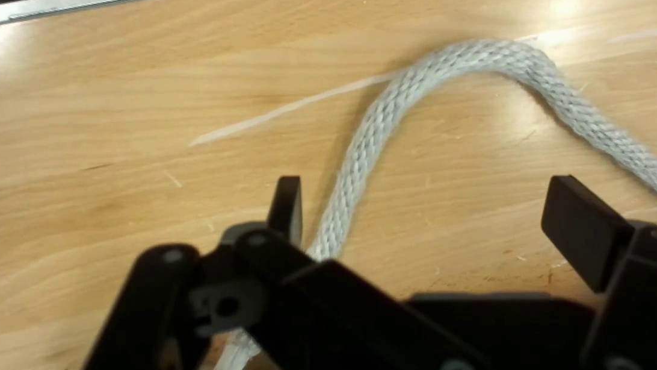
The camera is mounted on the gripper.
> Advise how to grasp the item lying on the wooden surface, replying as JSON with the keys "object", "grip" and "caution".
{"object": "rope", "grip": "close the fingers across its width, on either side of the strand", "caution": "it is flexible, so lift slowly and expect the rest to sag or drag"}
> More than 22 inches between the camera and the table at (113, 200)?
no
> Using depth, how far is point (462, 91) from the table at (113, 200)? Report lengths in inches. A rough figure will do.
8 inches
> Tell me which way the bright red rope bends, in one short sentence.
The rope is pale grey or white, not red, and it arches toward the top of the picture.
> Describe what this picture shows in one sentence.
A pale braided rope lies in a curve across a scratched light-wood surface, with black gripper parts in the foreground.
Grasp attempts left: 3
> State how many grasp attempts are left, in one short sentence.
There are 3 grasp attempts left.
